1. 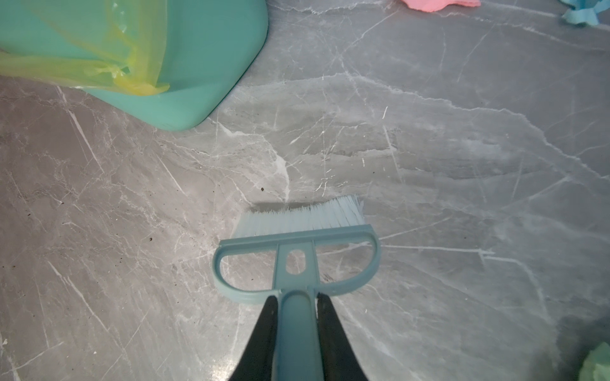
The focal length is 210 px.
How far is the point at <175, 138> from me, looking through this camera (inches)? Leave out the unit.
9.7
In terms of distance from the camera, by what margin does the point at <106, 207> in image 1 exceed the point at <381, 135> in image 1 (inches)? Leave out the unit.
2.4
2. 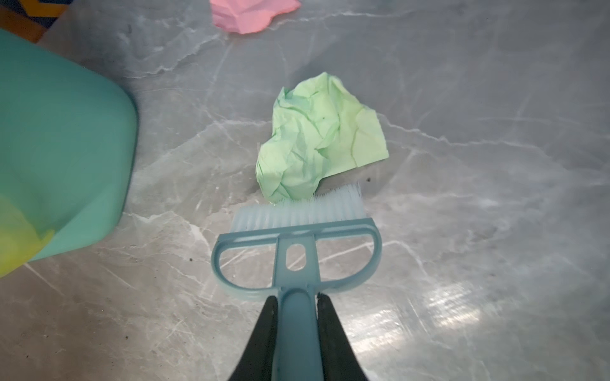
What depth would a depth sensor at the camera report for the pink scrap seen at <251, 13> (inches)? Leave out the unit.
7.9
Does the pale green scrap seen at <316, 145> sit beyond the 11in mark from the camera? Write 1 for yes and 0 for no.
0
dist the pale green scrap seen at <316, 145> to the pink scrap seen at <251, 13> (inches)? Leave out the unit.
5.3
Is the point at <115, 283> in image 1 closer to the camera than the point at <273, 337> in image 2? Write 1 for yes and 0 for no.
0
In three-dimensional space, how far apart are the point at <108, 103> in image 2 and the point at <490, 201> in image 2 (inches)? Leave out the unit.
13.4
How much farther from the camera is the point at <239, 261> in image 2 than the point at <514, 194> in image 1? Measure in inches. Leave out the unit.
2.0
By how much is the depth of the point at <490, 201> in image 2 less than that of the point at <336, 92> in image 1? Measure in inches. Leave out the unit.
2.3
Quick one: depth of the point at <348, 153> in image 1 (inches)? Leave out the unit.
7.6
